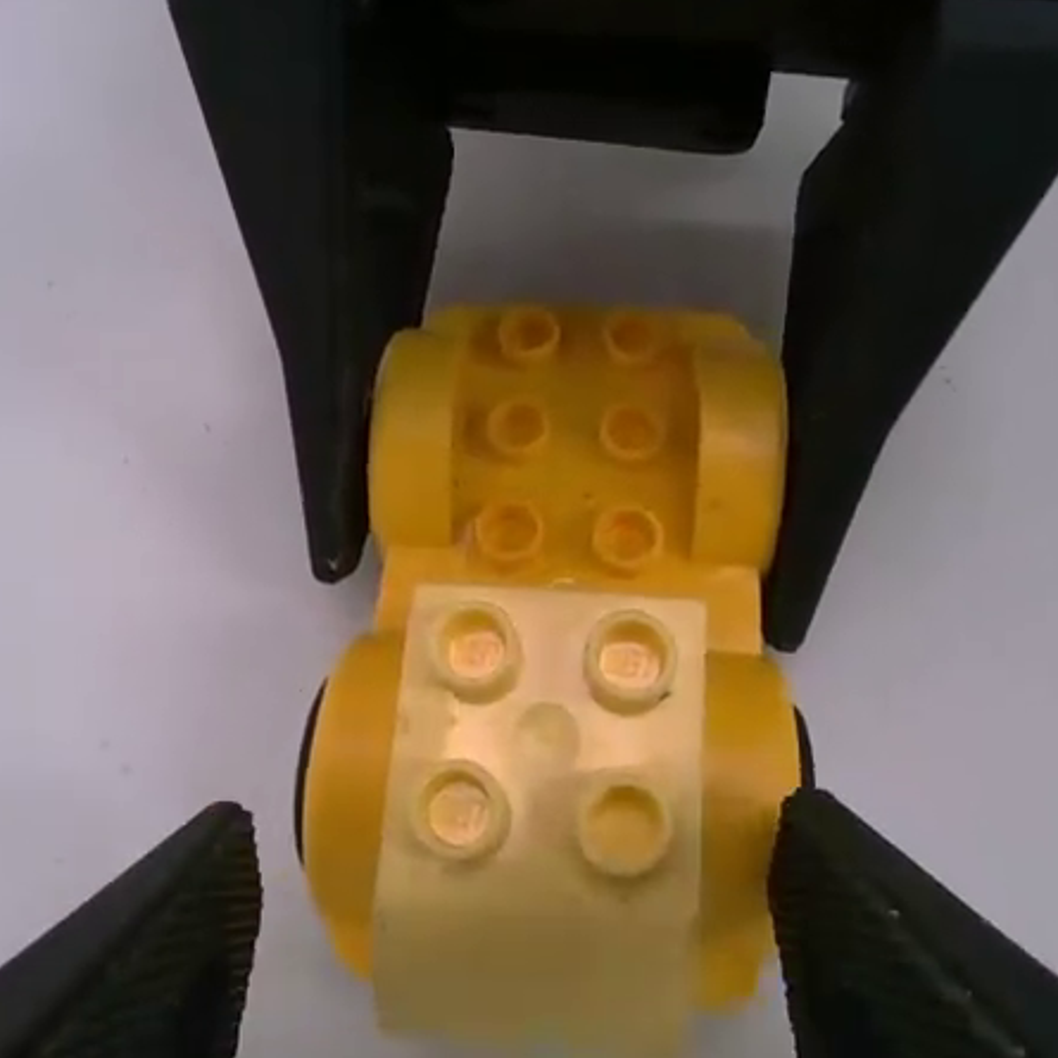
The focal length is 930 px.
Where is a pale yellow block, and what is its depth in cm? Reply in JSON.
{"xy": [543, 952], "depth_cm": 8.9}
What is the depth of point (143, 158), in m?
0.192
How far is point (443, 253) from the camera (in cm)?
17.6
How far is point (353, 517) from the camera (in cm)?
13.2
